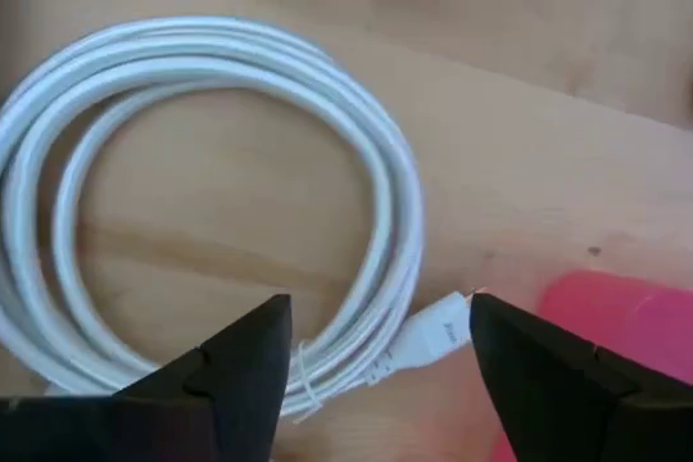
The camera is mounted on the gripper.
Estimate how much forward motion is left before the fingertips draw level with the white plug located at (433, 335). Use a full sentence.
Projected onto the approach axis, the distance from the fingertips to the white plug located at (433, 335) comes to 3.9 cm.
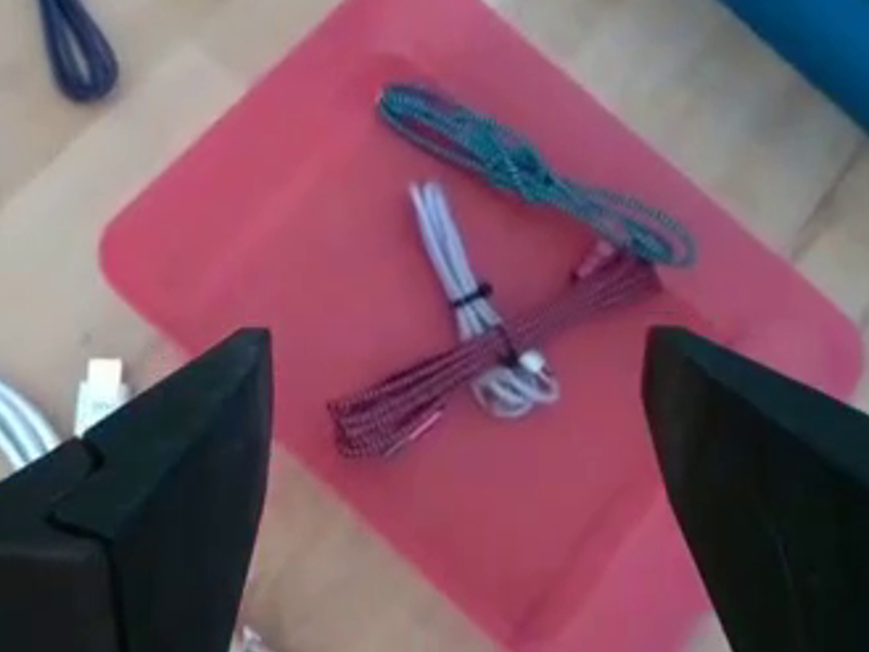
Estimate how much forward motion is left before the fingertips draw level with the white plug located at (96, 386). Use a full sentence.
Projected onto the approach axis, the distance from the fingertips to the white plug located at (96, 386) comes to 20.8 cm.
